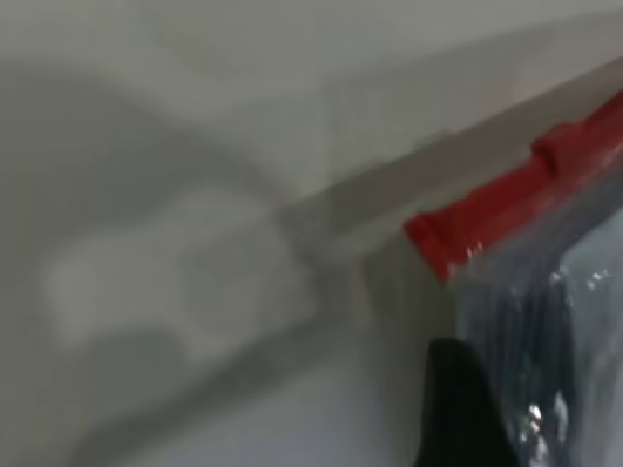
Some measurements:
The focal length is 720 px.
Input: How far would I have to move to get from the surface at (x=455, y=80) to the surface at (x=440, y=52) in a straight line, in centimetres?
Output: 0.7 cm or so.
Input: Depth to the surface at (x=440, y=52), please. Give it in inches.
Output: 5.6 in, roughly.
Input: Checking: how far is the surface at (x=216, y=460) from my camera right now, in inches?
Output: I'd estimate 4.7 in.
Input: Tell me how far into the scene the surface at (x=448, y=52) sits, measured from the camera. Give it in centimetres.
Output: The depth is 14.3 cm.
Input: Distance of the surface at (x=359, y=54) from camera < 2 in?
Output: nope
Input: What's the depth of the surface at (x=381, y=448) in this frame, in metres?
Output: The camera is 0.135 m from the surface at (x=381, y=448).
